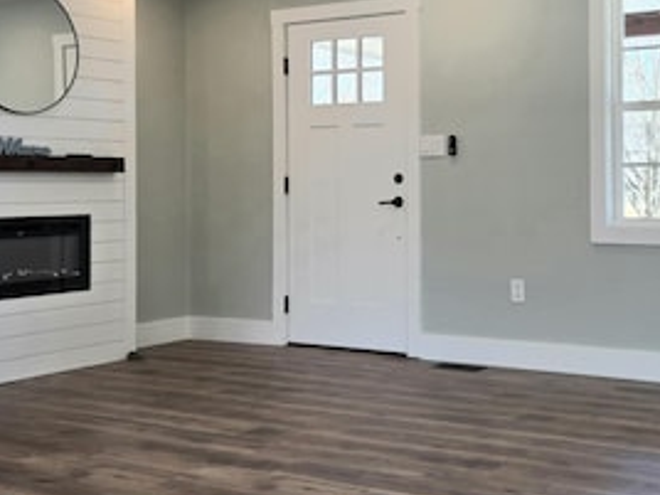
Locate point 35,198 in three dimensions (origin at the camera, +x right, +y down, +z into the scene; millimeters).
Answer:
(-1657, -294, 5973)

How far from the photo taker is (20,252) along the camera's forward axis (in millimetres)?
5916

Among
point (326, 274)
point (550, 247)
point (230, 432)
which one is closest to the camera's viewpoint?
point (230, 432)

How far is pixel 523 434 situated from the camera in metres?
4.23

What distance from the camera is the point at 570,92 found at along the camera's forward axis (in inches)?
215

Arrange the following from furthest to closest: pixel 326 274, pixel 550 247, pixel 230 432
pixel 326 274, pixel 550 247, pixel 230 432

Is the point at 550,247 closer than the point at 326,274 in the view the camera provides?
Yes

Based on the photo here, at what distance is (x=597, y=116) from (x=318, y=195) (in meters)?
2.03

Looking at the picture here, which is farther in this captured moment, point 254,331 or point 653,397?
point 254,331

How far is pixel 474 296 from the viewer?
19.5 ft

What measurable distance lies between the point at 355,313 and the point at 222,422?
1.94m

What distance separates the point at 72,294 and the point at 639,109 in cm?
348

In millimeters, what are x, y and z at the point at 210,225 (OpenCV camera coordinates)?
(-818, -165, 7178)

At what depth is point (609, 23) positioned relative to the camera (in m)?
5.32

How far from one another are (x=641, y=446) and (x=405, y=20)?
126 inches

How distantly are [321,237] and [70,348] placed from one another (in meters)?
1.65

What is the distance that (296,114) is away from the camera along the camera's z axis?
6.68m

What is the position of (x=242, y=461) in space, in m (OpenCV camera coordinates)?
(-0.32, 0.83, 4.02)

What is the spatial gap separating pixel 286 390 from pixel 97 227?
173 cm

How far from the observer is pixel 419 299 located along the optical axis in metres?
6.16

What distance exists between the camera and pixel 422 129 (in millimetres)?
6092

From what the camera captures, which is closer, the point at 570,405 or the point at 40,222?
the point at 570,405

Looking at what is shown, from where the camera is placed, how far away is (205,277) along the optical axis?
285 inches
